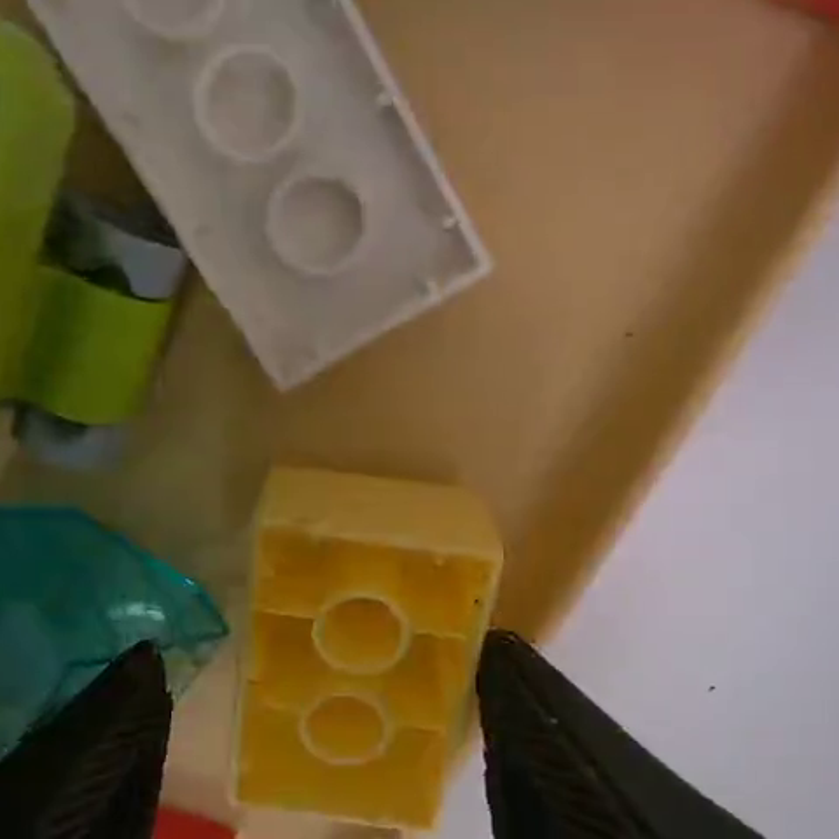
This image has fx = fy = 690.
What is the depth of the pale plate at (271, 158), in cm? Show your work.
Physical size ≈ 3.2 cm
Opposite edges: (156, 200), (381, 59)
Apparent size = sqrt((381 - 156)^2 + (200 - 59)^2) = 266 px
Distance from the camera = focal length * physical size / apparent size = 690 * 3.2 / 266 = 8.3 cm
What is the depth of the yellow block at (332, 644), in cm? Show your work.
Physical size ≈ 3.1 cm
Opposite edges: (246, 632), (476, 665)
Apparent size = sqrt((476 - 246)^2 + (665 - 632)^2) = 232 px
Distance from the camera = focal length * physical size / apparent size = 690 * 3.1 / 232 = 9.2 cm
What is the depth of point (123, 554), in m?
0.108
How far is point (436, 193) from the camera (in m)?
0.085
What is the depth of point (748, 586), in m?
0.115
